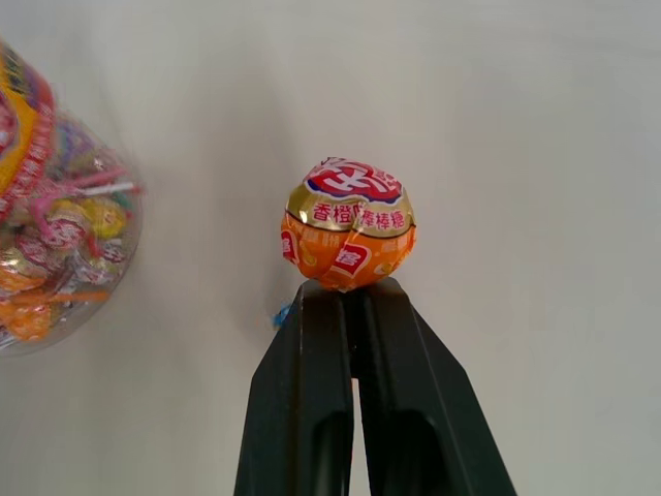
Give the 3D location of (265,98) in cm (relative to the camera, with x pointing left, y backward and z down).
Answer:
(3.0, -21.4, -7.8)

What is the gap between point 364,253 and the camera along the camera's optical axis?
0.076m

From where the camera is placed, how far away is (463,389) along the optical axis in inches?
2.47

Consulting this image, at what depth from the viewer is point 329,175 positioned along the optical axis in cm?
8.0

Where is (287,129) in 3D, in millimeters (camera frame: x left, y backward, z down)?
(18, -210, -60)

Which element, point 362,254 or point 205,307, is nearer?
point 362,254

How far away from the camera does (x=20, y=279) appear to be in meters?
0.157

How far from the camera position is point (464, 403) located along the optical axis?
0.199ft

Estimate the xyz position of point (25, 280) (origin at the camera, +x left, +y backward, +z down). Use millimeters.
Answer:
(118, -159, 14)

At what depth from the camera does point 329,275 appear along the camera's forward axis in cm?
7.8

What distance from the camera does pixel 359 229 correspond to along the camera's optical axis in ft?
0.243

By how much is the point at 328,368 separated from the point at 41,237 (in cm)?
14.3

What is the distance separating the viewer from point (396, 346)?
6.6 centimetres

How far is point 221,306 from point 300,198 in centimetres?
12.4

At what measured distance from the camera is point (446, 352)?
0.068 m

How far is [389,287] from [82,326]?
184mm

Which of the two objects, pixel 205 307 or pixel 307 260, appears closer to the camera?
pixel 307 260

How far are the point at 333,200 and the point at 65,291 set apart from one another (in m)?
0.154

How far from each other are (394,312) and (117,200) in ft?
0.522

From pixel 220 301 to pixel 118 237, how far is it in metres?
0.056
